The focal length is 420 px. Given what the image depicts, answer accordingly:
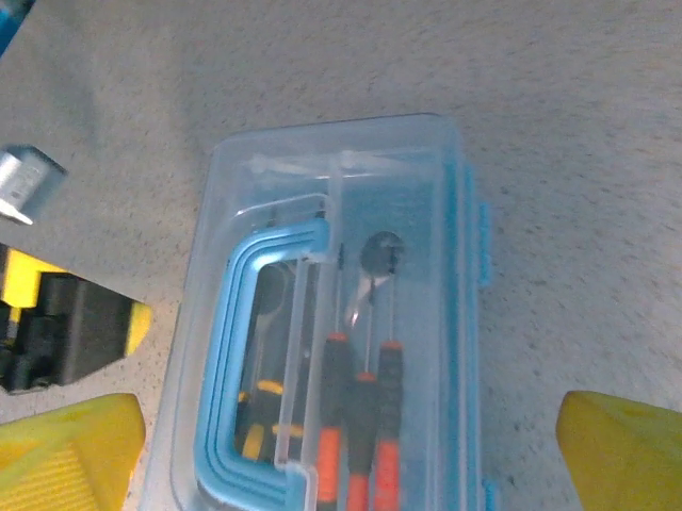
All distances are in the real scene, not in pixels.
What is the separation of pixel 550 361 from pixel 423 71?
264mm

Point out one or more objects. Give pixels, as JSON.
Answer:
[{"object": "clear lid", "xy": [411, 191]}, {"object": "translucent light-blue rectangular plastic case", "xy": [471, 287]}]

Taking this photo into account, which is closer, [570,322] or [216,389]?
[216,389]

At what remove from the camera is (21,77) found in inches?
21.01

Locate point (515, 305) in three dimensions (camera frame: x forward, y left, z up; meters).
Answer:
(0.286, -0.119, -0.031)

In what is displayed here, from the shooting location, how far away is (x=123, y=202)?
1.356ft

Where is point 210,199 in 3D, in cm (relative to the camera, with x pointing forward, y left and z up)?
(23.4, 7.4, 3.4)

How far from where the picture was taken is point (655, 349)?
0.256 m

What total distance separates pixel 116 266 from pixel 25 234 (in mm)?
134

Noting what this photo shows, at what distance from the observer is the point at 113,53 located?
1.638 ft

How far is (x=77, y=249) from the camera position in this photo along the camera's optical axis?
409mm

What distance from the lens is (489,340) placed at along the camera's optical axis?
0.283 m

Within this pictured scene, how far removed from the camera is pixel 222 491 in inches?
6.84

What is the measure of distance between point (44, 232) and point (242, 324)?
35.3 centimetres

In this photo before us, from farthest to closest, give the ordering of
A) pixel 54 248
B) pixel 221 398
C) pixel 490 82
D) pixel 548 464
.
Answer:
1. pixel 54 248
2. pixel 490 82
3. pixel 548 464
4. pixel 221 398

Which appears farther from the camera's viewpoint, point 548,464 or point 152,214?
point 152,214

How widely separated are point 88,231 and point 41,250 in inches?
2.28

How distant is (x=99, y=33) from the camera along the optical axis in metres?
0.521
